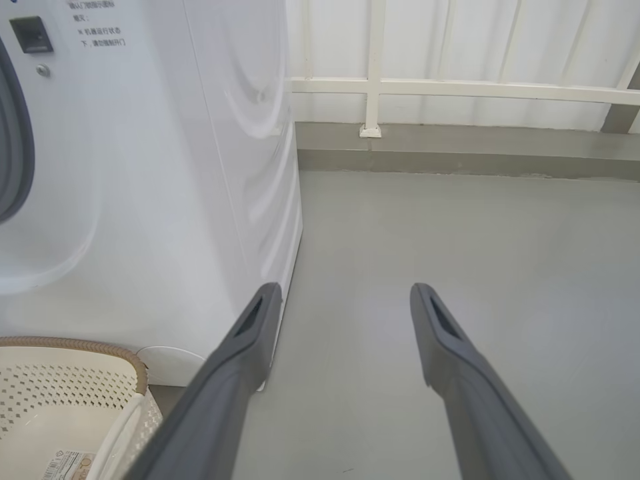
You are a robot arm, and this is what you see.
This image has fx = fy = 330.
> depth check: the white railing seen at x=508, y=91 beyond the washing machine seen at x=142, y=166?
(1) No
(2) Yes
2
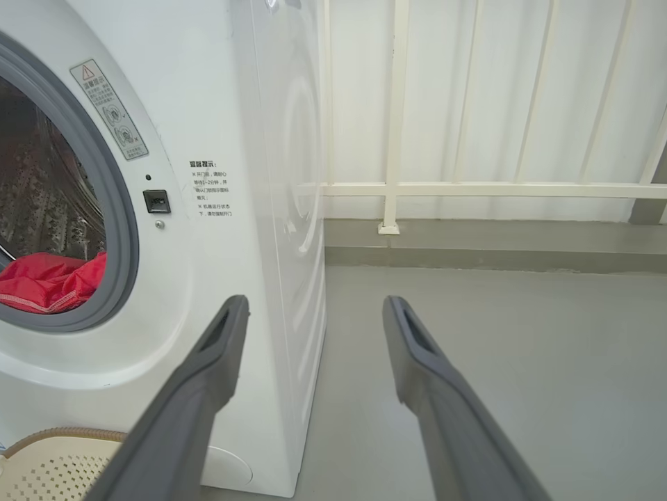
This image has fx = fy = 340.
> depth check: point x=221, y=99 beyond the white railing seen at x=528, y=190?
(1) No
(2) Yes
1
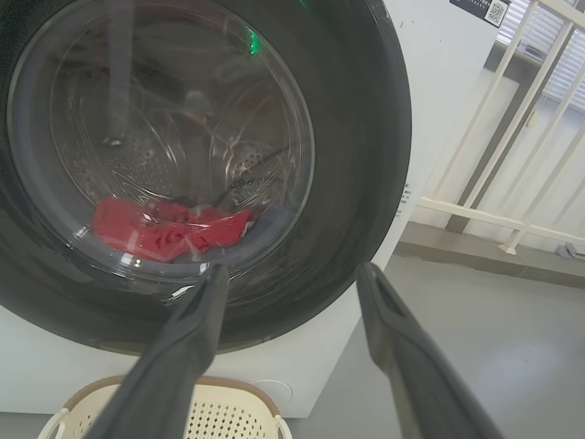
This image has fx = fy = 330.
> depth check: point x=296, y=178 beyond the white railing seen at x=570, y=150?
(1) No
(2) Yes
1
